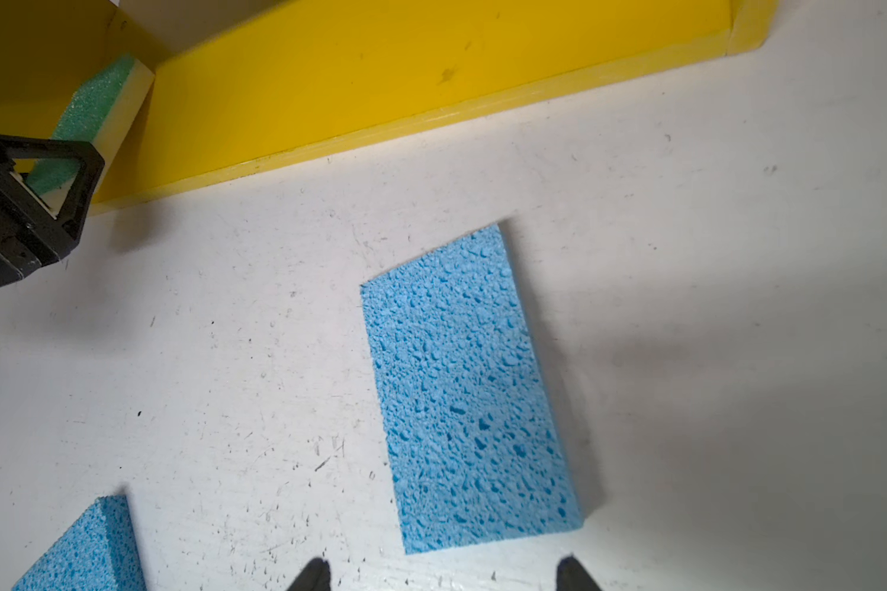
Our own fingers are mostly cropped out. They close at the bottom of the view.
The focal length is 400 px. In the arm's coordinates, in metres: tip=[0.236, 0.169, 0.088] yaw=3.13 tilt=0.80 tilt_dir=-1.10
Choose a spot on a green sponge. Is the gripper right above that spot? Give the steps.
Green sponge: at (92, 104)
Spot straight below the gripper: (513, 526)
Gap right in the image ~ -0.310 m
Gap up in the image ~ 0.269 m
Image right, in the arm's axes = (cos(yaw), sin(yaw)) = (cos(3.13), sin(3.13)) = (-1.000, 0.012)
Image up, in the arm's axes = (-sin(yaw), cos(yaw)) = (-0.012, -1.000)
Move = gap right * image right + gap up * image up = -0.310 * (-1.000, 0.012) + 0.269 * (-0.012, -1.000) = (0.307, -0.273) m
Target = tip + move = (0.236, 0.169) + (0.307, -0.273) = (0.543, -0.104) m
Distance to move = sqrt(0.307**2 + (-0.273)**2) = 0.411 m
Lined up (within 0.02 m)? 0.411 >= 0.02, so no
